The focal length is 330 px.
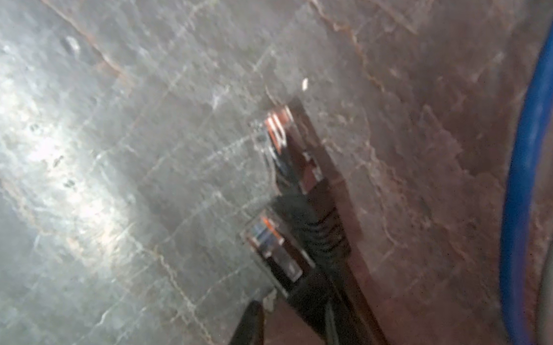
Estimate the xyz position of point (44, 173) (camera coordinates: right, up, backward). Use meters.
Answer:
(-0.058, 0.000, -0.086)

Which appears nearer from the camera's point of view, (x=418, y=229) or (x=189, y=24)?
(x=189, y=24)

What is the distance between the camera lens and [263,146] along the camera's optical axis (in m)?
0.094

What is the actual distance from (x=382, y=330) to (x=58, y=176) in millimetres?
109

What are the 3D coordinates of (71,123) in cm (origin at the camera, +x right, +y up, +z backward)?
(-5.1, 1.2, -8.4)

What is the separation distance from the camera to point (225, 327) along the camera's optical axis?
0.350 feet

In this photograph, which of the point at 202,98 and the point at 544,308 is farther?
the point at 544,308

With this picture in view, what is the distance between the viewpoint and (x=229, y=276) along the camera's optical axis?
0.102 meters

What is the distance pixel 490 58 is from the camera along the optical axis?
10.0cm

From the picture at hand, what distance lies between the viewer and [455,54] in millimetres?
97

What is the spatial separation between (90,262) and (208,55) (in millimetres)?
61

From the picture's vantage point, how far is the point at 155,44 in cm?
8.2

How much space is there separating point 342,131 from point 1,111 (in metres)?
0.087

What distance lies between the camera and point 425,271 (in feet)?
0.379

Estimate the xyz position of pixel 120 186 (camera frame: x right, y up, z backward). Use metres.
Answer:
(-0.041, -0.003, -0.090)

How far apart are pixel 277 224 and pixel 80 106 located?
2.32 inches

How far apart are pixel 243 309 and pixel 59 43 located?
8.4 cm

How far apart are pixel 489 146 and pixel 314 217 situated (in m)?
0.066

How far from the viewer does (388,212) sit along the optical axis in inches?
4.21

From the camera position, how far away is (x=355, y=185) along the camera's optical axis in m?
0.102

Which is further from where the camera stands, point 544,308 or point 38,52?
point 544,308
